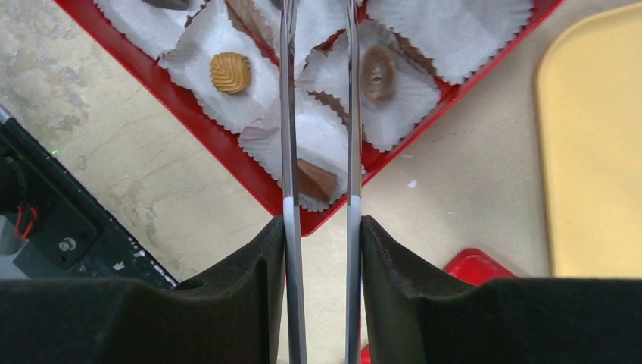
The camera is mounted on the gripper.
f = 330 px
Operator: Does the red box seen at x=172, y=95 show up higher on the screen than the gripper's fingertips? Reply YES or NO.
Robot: YES.
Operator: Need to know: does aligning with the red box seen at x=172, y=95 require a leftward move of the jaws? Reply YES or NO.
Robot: YES
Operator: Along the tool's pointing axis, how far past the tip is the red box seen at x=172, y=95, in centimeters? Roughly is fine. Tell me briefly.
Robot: About 11 centimetres, forward only.
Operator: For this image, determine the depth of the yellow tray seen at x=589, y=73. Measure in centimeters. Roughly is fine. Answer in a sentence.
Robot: Its depth is about 21 centimetres.
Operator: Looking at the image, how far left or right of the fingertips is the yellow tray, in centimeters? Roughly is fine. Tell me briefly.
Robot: For the yellow tray: 17 centimetres right.
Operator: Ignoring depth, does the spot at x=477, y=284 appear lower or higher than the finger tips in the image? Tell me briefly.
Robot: The spot at x=477, y=284 is lower in the image.
